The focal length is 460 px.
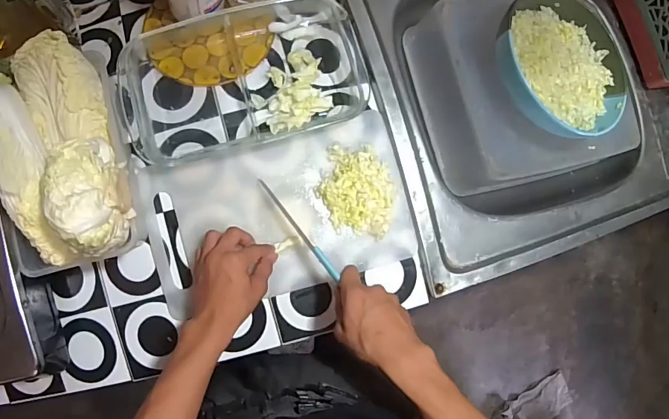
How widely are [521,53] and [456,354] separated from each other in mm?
1135

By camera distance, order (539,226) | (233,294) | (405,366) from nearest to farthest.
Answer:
(405,366) < (233,294) < (539,226)

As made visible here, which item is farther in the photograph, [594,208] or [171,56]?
[594,208]

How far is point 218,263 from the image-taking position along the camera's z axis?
1.551 feet

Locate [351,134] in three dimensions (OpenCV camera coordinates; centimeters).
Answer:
(2.2, -9.5, 58.6)

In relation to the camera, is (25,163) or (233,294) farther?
(233,294)

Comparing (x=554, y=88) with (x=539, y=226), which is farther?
(x=539, y=226)

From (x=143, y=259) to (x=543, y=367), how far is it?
58.63 inches

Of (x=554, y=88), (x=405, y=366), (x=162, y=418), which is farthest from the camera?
(x=554, y=88)

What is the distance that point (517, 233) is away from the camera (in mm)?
611

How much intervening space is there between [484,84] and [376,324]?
0.36 metres

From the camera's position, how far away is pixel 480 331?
57.63 inches

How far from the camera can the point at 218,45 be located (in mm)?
556

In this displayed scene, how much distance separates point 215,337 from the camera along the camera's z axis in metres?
0.45

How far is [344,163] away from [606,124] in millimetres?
369

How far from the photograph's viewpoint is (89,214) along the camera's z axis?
0.36 meters

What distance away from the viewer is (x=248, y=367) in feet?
1.71

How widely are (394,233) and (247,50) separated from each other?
0.990 ft

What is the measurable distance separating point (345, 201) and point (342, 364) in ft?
0.67

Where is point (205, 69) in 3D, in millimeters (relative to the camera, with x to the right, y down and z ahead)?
(-161, -181, 553)

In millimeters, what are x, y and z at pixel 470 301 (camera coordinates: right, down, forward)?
(458, 296, 1457)

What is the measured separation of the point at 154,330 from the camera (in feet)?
1.74

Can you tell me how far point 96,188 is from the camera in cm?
38.0
